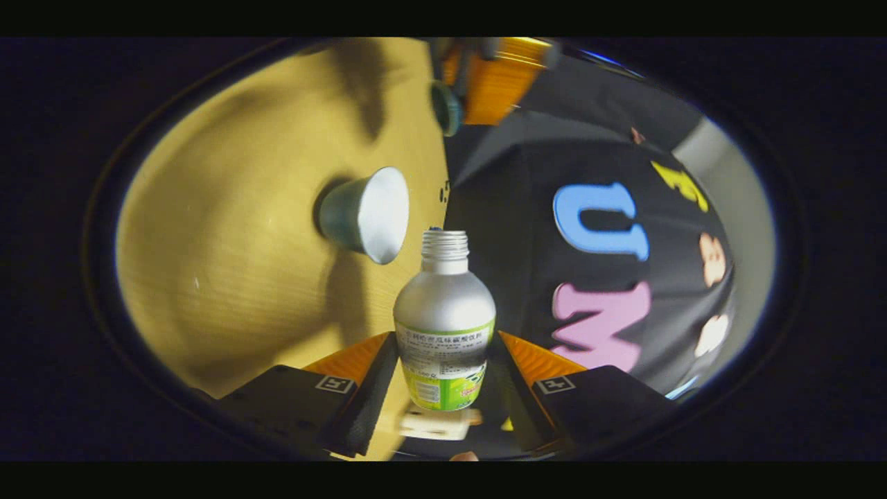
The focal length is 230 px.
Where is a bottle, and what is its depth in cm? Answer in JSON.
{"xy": [445, 307], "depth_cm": 11.4}
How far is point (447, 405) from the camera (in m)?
0.130
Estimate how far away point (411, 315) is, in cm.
11.9
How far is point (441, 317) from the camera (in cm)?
11.3
